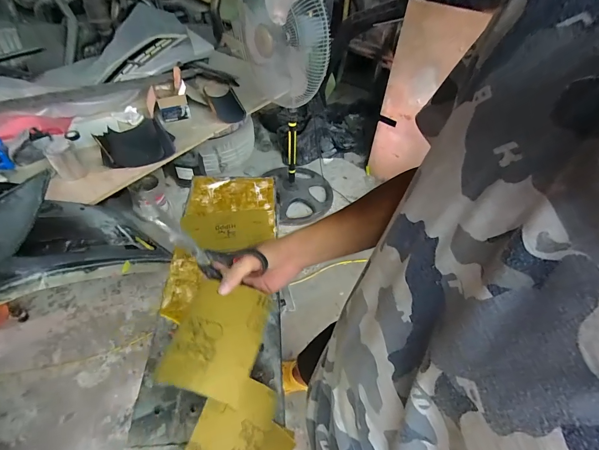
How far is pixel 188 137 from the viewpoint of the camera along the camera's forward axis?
1.504 metres

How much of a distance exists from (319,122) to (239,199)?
139.3 cm

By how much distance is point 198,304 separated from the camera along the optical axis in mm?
413

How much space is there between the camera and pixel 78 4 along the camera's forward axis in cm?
209.4

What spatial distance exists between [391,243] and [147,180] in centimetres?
160.5

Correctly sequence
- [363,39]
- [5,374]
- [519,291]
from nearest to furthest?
1. [519,291]
2. [5,374]
3. [363,39]

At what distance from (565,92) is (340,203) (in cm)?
165.7

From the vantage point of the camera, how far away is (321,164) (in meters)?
2.067

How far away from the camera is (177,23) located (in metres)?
2.251

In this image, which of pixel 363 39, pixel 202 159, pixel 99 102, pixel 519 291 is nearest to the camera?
pixel 519 291

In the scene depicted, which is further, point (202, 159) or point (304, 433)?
point (202, 159)

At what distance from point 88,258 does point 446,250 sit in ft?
3.029

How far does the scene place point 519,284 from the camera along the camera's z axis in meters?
0.163

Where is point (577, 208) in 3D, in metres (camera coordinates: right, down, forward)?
(0.128, -0.007, 0.149)

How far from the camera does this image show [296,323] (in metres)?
1.341

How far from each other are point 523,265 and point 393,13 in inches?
71.02

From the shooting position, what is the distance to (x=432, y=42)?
1347 mm

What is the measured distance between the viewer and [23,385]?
1.104 m

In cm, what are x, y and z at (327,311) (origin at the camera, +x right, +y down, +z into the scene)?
(11.9, 37.1, 138.8)

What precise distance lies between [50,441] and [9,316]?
20.21 inches

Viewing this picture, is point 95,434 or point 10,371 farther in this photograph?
point 10,371

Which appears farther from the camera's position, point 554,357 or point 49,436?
point 49,436

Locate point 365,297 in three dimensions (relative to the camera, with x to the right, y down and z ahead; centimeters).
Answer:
(6.4, 7.0, 31.1)
